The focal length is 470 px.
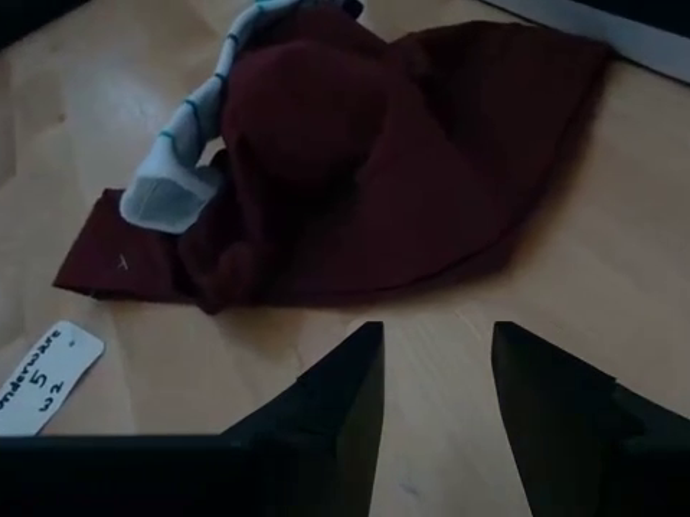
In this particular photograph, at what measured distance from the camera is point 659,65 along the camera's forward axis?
0.189 metres

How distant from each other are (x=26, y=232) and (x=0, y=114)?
0.667 ft

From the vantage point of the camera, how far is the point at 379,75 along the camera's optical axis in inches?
7.01

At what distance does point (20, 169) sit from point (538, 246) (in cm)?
36.5

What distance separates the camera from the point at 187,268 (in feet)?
0.642

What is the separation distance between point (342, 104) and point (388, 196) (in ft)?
0.129

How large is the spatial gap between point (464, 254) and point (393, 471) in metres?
0.076

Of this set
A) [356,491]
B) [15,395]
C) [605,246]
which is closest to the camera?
[356,491]

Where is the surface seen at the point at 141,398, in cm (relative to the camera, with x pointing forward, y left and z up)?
(19.7, 8.1, -5.6)

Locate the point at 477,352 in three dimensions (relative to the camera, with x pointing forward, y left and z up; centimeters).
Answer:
(15.5, -4.5, -3.2)

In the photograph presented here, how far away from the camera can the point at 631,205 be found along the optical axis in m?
0.165

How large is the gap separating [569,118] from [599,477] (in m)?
0.174

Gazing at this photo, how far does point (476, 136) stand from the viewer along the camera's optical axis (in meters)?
0.197

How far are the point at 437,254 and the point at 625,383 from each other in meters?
0.074

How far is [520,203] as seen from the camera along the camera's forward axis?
0.568 ft

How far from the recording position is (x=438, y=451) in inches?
5.57

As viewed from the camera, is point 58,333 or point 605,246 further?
point 58,333

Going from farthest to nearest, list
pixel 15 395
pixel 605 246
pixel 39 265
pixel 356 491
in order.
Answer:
1. pixel 39 265
2. pixel 15 395
3. pixel 605 246
4. pixel 356 491

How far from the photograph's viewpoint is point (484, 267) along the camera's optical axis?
0.173 metres

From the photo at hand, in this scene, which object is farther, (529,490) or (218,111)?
(218,111)

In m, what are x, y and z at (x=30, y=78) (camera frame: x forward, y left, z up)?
(0.471, 0.292, 0.169)

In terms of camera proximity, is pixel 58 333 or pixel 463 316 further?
pixel 58 333

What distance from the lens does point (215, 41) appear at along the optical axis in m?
0.381
